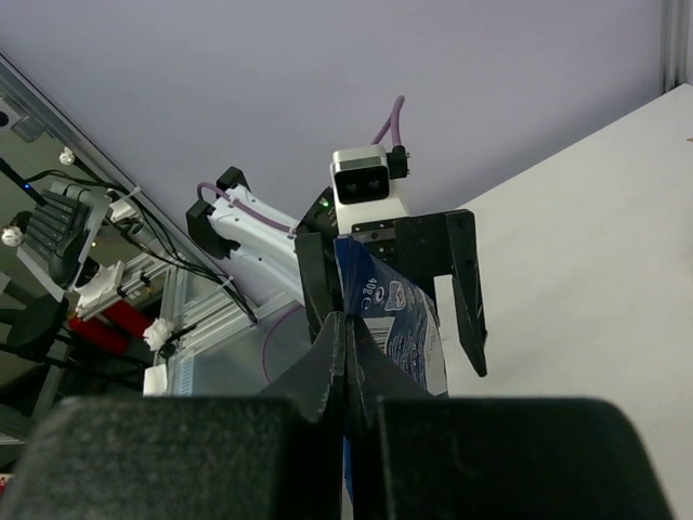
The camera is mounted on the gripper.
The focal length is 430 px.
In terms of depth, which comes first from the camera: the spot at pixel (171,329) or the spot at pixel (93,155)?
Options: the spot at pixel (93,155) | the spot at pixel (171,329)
the spot at pixel (93,155)

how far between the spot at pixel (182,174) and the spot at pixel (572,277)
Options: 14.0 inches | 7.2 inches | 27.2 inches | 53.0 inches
27.2 inches

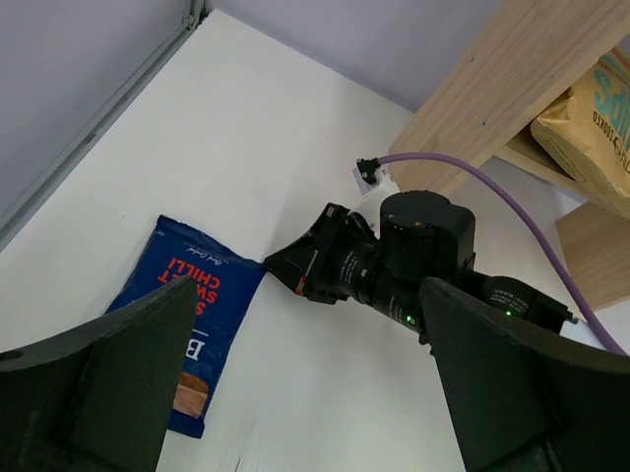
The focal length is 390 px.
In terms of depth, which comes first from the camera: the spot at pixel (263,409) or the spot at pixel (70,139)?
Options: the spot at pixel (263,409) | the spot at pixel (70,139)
the spot at pixel (263,409)

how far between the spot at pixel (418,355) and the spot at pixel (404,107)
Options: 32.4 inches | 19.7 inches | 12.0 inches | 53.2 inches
19.7 inches

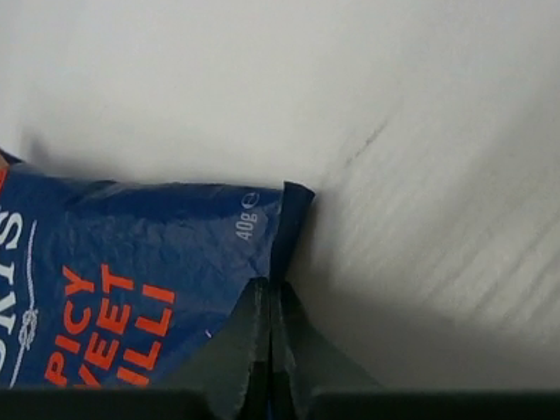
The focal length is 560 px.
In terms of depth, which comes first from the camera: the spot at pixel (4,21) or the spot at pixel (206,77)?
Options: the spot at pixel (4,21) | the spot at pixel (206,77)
the spot at pixel (206,77)

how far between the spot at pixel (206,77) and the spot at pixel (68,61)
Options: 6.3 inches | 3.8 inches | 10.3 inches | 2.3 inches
3.8 inches

